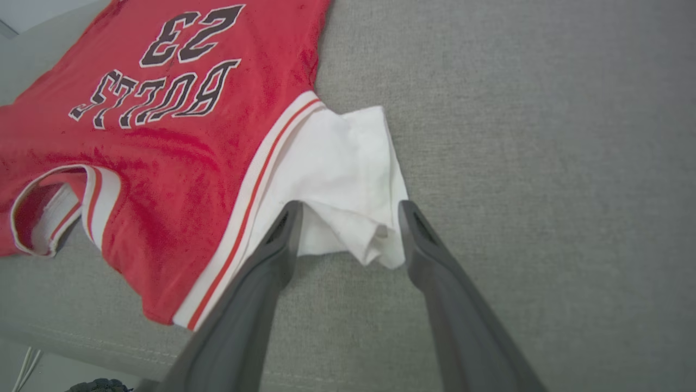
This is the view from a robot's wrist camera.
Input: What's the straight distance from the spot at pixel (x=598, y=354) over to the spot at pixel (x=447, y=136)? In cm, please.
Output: 13.0 cm
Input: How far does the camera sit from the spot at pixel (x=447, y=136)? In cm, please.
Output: 16.2 cm
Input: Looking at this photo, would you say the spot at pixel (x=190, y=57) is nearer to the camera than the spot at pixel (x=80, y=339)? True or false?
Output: false
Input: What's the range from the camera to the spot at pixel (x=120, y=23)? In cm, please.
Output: 30.2 cm
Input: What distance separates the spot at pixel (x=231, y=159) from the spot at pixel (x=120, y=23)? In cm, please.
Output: 29.2 cm
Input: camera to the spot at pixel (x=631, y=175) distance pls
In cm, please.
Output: 13.6 cm
